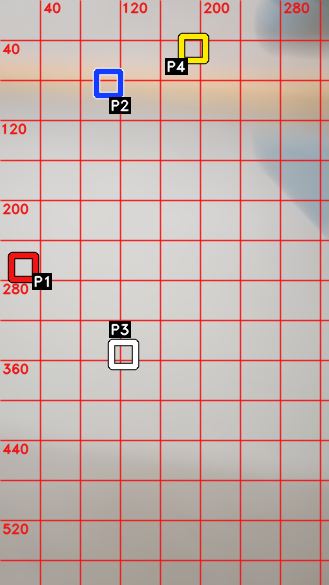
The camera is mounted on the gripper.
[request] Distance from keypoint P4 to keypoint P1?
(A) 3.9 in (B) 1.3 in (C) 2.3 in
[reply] (C) 2.3 in
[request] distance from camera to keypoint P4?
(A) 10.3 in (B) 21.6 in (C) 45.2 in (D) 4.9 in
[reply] (D) 4.9 in
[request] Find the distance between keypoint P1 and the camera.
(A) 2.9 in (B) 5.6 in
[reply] (B) 5.6 in
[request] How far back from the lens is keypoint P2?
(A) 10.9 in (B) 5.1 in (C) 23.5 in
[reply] (B) 5.1 in
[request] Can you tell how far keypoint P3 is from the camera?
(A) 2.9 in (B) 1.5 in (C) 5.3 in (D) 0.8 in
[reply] (C) 5.3 in
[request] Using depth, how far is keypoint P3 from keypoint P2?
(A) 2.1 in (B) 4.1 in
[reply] (A) 2.1 in
